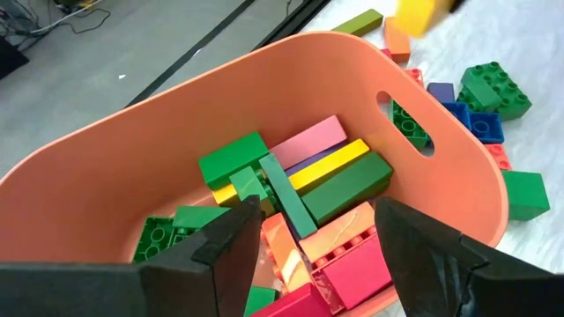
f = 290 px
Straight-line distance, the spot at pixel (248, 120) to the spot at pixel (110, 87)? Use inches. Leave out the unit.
75.4
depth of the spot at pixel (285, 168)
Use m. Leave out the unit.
0.254
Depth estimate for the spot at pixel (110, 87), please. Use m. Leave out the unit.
1.773
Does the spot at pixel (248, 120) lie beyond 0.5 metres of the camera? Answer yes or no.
No
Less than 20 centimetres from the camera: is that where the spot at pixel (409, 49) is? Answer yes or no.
No
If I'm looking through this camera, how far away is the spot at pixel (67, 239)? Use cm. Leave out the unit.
20.5
